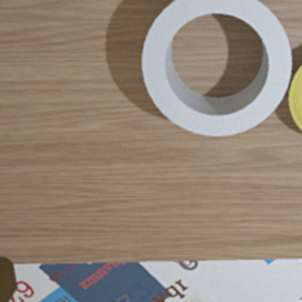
how far is it the spot at pixel x=34, y=61 to the spot at pixel x=55, y=170
[centimeters] Just the number. 10
how far is it the spot at pixel x=155, y=125 to the spot at pixel x=217, y=170
[centimeters] Just the number. 7
how far is it the spot at pixel x=285, y=83 to the spot at pixel x=140, y=107
[centimeters] Just the number. 13
Please determine whether the spot at pixel x=111, y=254 is closer to the camera than the spot at pixel x=34, y=61. Yes or no? no
What is the depth value of the spot at pixel x=55, y=170? [centimeters] Just the number. 44
Looking at this photo, what's the depth of the spot at pixel x=285, y=83? [centimeters] Just the number. 34
Work out how far the spot at pixel x=140, y=107 is from the camera's viewpoint. [centimeters] Just the number. 41
Could you estimate how far the spot at pixel x=155, y=125 is from the camera? [centimeters] Just the number. 41
